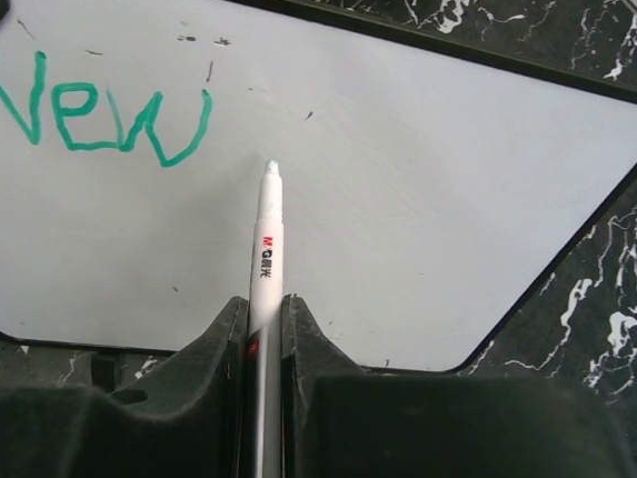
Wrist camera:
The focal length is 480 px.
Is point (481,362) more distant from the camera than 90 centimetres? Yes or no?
no
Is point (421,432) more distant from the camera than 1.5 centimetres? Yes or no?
yes
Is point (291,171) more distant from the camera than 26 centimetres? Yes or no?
no
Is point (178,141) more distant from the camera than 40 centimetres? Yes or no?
no
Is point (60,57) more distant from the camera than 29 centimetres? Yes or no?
no
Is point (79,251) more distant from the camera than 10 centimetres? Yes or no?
yes
